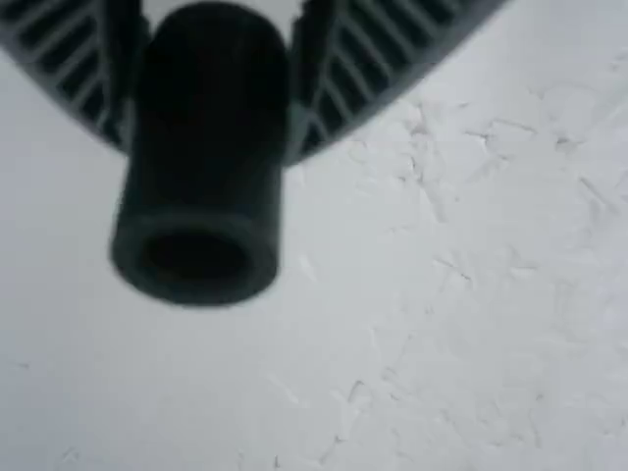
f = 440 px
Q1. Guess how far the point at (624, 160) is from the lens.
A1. 8.9in from the camera.

